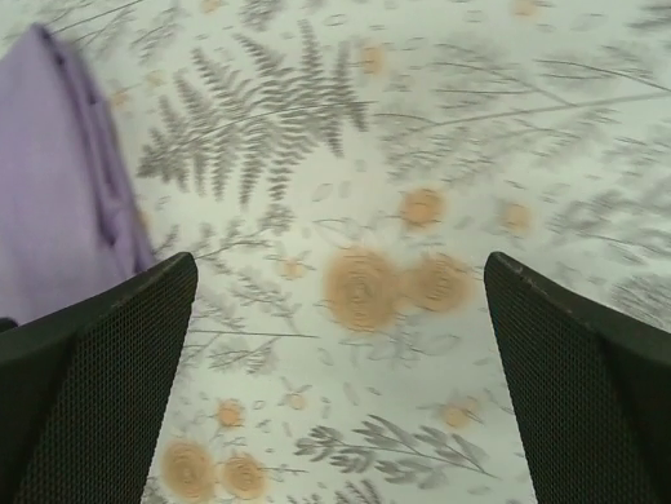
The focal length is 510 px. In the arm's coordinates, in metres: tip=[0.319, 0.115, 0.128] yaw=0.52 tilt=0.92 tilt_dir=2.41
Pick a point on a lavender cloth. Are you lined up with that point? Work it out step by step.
Lavender cloth: pixel (38, 231)
Going straight down, the gripper lands at: (428, 234)
Error right in the image ≈ -0.242 m
Error up in the image ≈ -0.003 m
Image right, in the arm's axes = (cos(yaw), sin(yaw)) = (cos(0.52), sin(0.52)) = (0.868, 0.497)
Image up, in the arm's axes = (-sin(yaw), cos(yaw)) = (-0.497, 0.868)
Move = error right * image right + error up * image up = -0.242 * (0.868, 0.497) + (-0.003) * (-0.497, 0.868) = (-0.209, -0.123) m
New position = tip + move = (0.319, 0.115) + (-0.209, -0.123) = (0.110, -0.008) m
Distance to move = sqrt((-0.209)^2 + (-0.123)^2) = 0.243 m
Lined up (within 0.02 m)? 0.243 >= 0.02, so no
